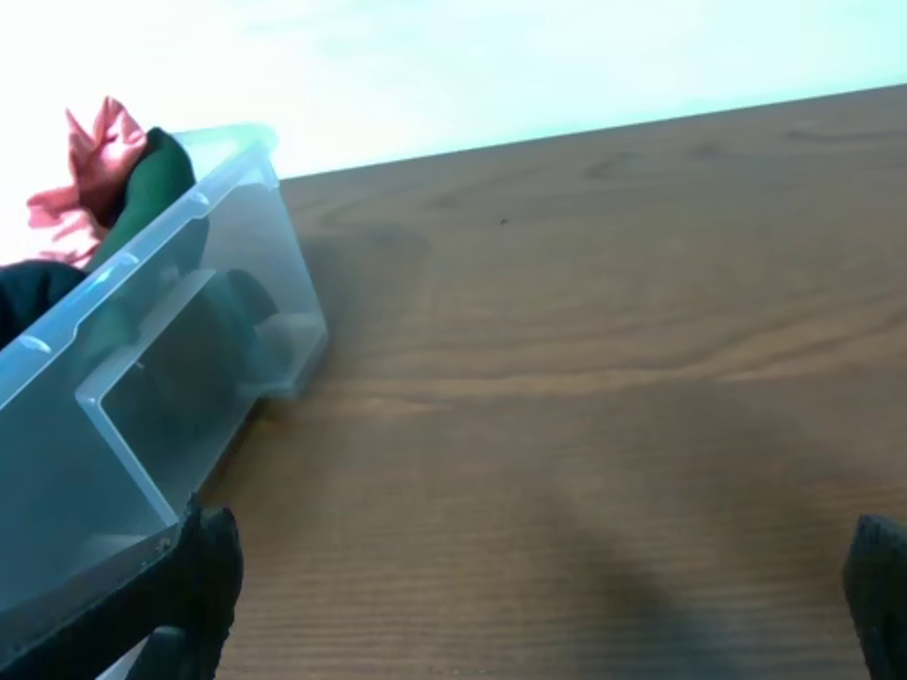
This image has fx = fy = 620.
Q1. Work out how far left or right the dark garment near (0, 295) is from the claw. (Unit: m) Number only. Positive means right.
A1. -0.227

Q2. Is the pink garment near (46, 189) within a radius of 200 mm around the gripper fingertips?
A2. Nope.

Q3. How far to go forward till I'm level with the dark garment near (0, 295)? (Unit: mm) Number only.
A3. 164

